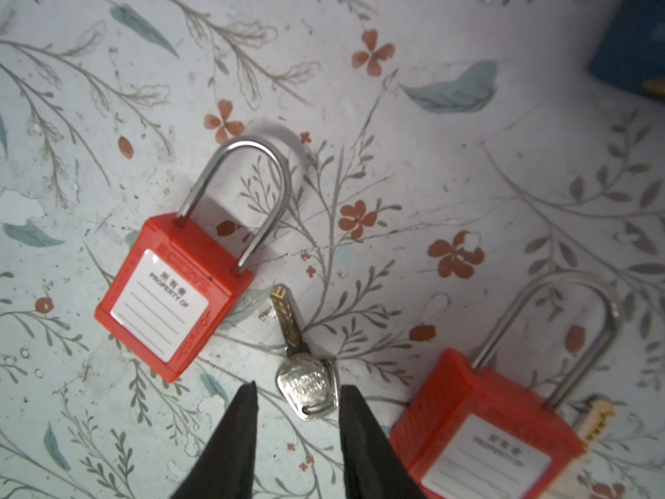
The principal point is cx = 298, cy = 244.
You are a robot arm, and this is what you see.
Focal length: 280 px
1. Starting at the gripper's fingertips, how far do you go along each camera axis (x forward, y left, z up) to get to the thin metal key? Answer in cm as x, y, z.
(2.2, -0.5, -0.5)
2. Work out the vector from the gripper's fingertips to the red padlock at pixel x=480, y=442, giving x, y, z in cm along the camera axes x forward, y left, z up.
(-0.7, -5.8, -0.9)
